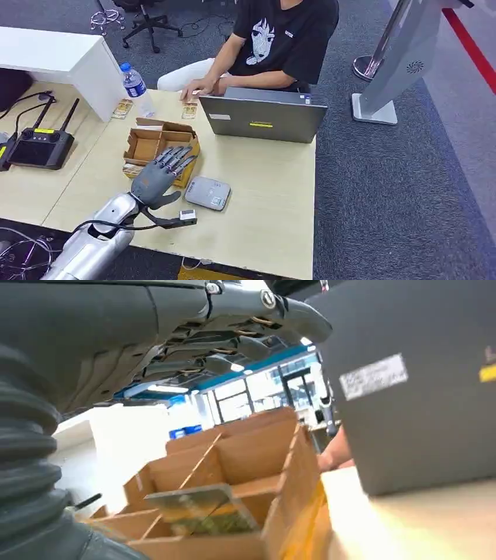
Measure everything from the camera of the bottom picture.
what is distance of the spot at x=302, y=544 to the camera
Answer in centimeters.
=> The depth is 17.2 centimeters.
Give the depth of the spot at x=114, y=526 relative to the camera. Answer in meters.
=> I'd estimate 0.216 meters.
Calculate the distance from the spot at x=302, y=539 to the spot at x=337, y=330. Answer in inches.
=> 8.9 inches or so.
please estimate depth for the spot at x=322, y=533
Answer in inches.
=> Around 8.6 inches.
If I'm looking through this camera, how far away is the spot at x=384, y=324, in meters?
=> Its depth is about 0.275 meters.
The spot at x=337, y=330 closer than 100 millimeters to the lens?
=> no
